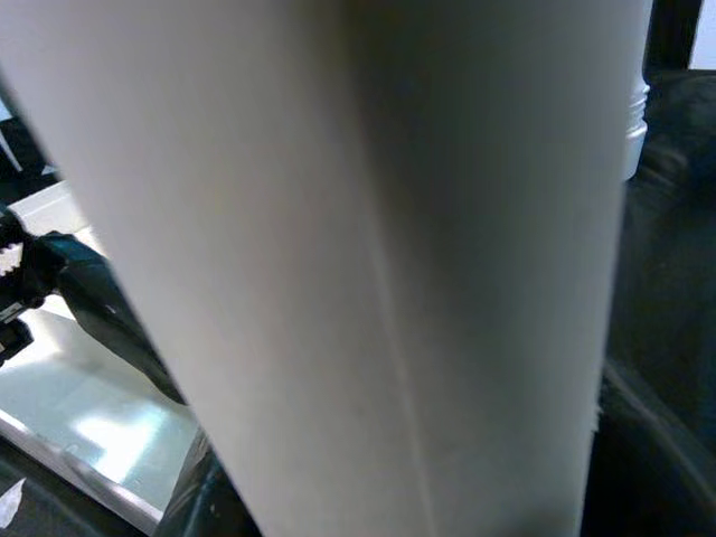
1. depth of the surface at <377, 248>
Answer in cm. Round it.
It's 5 cm away.
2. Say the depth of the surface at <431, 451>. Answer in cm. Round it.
Roughly 6 cm from the viewpoint.
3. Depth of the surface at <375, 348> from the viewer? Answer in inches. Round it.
2 in from the camera.
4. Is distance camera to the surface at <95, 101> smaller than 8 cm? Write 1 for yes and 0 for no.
1
